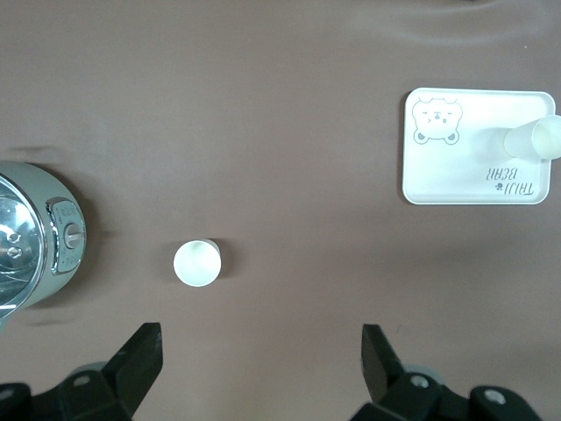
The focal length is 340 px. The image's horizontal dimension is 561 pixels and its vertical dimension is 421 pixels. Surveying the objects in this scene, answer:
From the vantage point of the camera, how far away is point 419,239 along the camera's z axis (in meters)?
0.675

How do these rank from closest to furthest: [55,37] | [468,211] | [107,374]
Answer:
[107,374]
[55,37]
[468,211]

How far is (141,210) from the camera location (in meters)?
0.625

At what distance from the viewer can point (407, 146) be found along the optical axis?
654mm

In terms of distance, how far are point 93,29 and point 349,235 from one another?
0.593 meters

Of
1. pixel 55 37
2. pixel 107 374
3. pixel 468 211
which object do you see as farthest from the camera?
pixel 468 211

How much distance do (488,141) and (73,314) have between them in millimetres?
867

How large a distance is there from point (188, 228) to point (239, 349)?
0.844 ft

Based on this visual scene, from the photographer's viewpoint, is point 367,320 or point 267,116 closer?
point 267,116

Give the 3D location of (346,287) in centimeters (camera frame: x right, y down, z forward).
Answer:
(12.5, 14.4, 67.1)

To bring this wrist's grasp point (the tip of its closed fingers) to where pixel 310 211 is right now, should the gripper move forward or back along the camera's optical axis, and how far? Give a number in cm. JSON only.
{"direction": "forward", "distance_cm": 48.7}

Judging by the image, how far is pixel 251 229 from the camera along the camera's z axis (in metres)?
0.645

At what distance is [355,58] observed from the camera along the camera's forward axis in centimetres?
63.3

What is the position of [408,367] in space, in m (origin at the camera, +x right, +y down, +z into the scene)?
(0.260, 0.317, 0.697)

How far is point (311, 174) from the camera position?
0.646m

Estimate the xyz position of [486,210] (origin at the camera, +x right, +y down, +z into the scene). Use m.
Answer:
(0.410, -0.007, 0.682)

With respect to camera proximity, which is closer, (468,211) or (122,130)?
(122,130)

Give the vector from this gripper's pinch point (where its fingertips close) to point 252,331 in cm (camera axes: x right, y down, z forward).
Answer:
(-4.9, 16.6, 49.8)

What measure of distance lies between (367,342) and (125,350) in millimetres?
100

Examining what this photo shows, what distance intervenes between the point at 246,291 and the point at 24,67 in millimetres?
559

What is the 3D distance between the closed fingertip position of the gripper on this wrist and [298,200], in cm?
49.3

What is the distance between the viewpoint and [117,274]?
0.631 m

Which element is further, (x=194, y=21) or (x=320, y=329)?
(x=320, y=329)

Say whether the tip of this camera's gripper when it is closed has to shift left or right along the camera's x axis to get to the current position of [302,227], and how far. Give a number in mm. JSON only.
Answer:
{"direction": "right", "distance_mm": 48}

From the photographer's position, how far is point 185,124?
24.33 inches

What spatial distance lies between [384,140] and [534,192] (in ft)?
1.093

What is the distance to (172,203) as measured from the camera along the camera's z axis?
62.8cm
